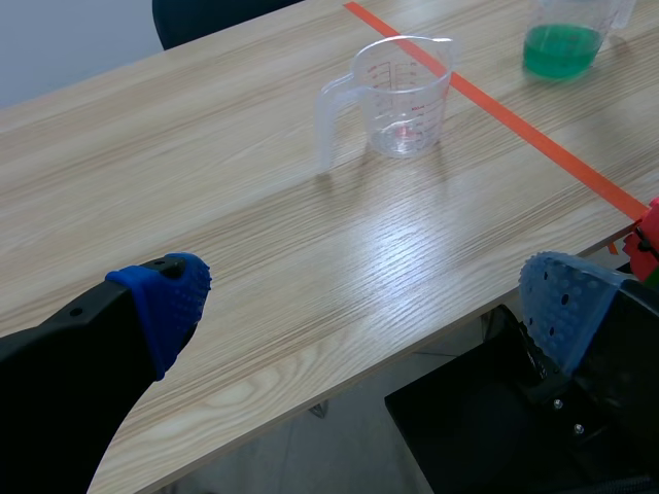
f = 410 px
Prompt: Find a green cup. Give the pixel, then the depth in m. Answer "skip" if you can't see it.
Response: column 562, row 40, 0.42 m

Prompt: Which one is deeper in the image, point column 206, row 87 or the empty cup at column 399, row 96? Tell me briefly. Answer "skip" if you can't see it.
Response: The farther one is point column 206, row 87.

